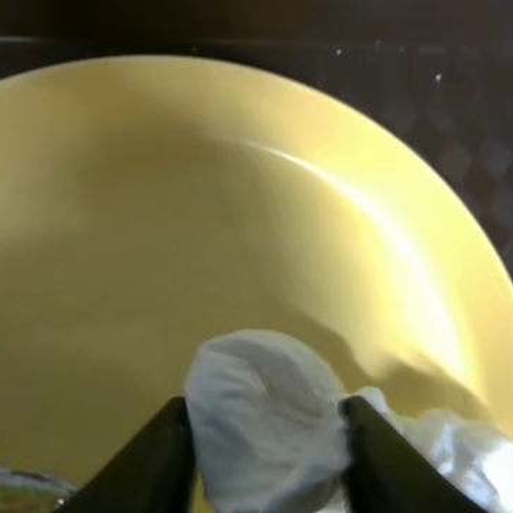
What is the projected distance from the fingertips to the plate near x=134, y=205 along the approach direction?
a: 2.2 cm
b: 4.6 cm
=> b: 4.6 cm
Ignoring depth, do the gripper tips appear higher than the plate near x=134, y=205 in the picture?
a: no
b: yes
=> a: no
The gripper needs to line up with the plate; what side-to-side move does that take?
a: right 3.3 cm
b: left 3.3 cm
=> b: left 3.3 cm
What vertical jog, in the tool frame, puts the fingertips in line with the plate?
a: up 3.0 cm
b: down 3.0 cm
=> a: up 3.0 cm
